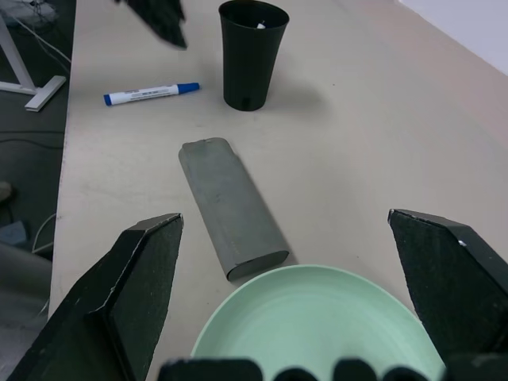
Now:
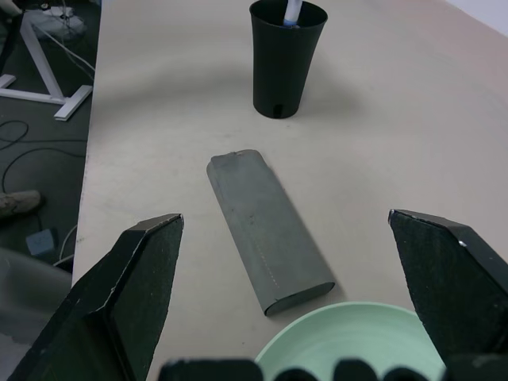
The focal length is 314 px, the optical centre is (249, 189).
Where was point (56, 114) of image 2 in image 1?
[27, 105]
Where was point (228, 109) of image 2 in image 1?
[200, 101]
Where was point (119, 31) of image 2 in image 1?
[95, 23]
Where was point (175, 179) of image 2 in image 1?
[149, 164]
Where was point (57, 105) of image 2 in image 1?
[28, 95]
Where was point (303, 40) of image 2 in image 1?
[266, 39]
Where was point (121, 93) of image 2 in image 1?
[98, 83]
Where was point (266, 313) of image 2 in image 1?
[228, 277]
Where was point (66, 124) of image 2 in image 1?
[38, 115]
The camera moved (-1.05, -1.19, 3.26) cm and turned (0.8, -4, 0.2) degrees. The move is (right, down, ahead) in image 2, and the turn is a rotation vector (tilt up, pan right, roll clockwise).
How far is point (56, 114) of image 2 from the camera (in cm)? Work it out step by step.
Match in image 1: (27, 105)
Lens distortion: small
With the camera's turn undone = (27, 105) rotated by (-0.8, 4, -0.2) degrees = (59, 114)
Disparity in x = 59 - 56 = 3 px, too small to triangulate
Depth ≈ 141.6 cm
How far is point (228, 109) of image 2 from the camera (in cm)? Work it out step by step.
Match in image 1: (200, 101)
Lens distortion: small
With the camera's turn undone = (200, 101) rotated by (-0.8, 4, -0.2) degrees = (222, 107)
Disparity in x = 222 - 228 = -6 px, too small to triangulate
Depth ≈ 36.6 cm
